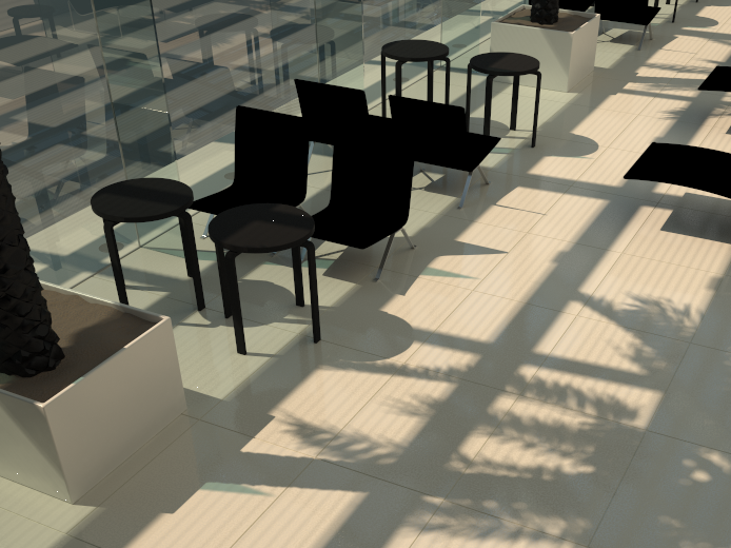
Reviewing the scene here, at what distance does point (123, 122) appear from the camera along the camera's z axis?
722cm

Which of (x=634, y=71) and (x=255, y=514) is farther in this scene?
(x=634, y=71)

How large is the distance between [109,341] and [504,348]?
2.58 meters

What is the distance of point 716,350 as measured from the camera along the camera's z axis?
20.2 ft

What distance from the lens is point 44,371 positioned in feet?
16.3

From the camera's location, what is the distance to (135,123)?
7.17m

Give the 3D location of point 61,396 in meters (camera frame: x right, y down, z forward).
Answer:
(-1.54, 0.62, 4.72)

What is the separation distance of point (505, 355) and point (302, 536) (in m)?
2.14

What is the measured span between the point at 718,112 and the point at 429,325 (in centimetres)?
572

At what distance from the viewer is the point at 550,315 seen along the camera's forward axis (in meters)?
6.63

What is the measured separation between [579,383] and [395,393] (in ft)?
3.93

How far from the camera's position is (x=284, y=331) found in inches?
256

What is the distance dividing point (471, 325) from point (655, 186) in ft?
10.3

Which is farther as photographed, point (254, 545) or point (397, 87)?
point (397, 87)

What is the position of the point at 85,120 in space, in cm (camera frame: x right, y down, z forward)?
(-197, -104, 700)

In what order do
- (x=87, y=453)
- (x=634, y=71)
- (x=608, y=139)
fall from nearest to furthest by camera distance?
(x=87, y=453) → (x=608, y=139) → (x=634, y=71)

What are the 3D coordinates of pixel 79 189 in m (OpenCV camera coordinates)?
(-2.06, -0.58, 7.04)

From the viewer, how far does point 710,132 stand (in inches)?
393

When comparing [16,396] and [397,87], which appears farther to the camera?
[397,87]

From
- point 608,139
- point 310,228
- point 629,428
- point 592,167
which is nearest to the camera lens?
point 629,428

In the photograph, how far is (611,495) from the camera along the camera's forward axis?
4.86 meters

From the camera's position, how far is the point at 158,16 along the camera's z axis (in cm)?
749

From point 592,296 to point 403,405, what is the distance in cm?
199
